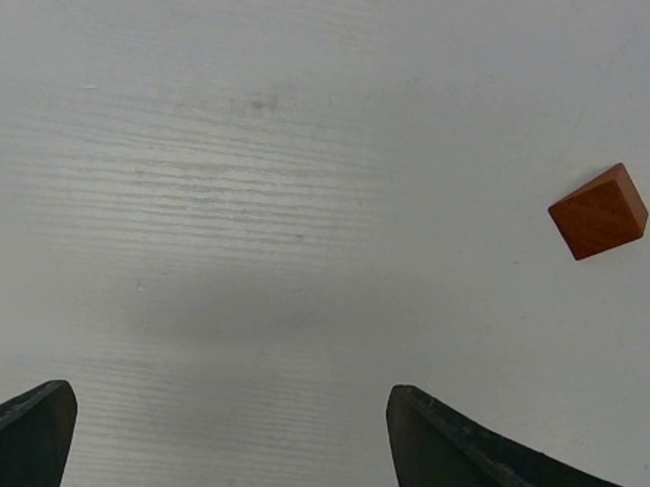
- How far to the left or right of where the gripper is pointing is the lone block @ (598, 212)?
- 15.8 cm right.
